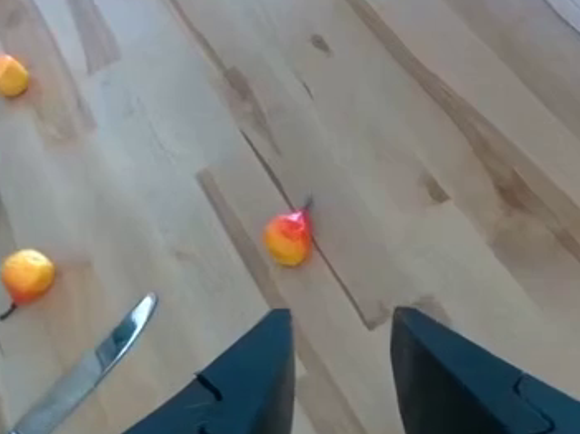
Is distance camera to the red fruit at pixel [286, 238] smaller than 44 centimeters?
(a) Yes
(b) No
a
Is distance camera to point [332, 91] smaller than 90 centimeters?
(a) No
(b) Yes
b
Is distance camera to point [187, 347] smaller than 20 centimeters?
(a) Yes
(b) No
b
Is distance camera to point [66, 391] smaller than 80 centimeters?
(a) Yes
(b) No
a
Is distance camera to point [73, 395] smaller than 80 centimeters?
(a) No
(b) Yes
b
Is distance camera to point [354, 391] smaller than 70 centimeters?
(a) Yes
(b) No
a
